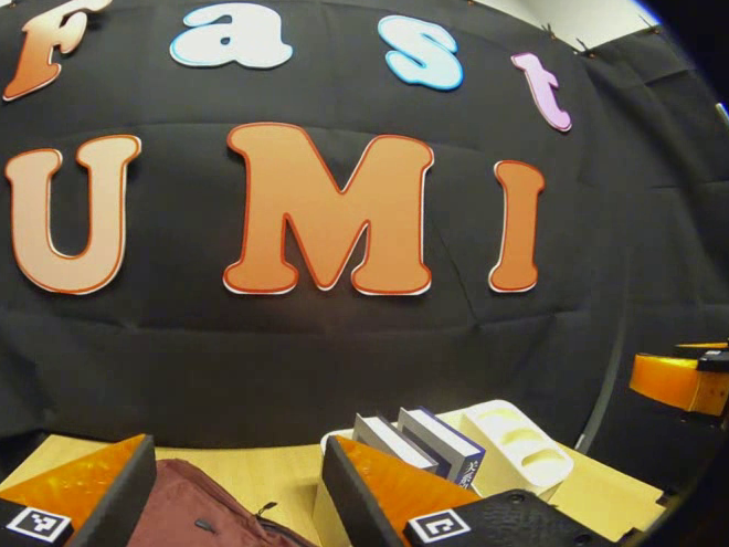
how far away is the wooden table seen at x=281, y=477 from point x=452, y=400
Tell me briefly.
Answer:
45.1 cm or so.
Farther one, the wooden table seen at x=281, y=477 or point x=410, y=371? Tell me briefly.
Answer:
I'd go with point x=410, y=371.
Please compute the straight-line distance between point x=321, y=291 and point x=497, y=427. Tell me briefly.
Answer:
It's about 40.8 cm.
What distance is point x=397, y=293 from the camera at? Tell me briefly.
Answer:
About 65.4 cm from the camera.
Let me know the depth of point x=513, y=246. Tell me briefly.
Answer:
I'd estimate 70.4 cm.
What's the spatial distance between point x=410, y=371 and point x=77, y=435? Tell me briefly.
Answer:
I'd say 73.6 cm.
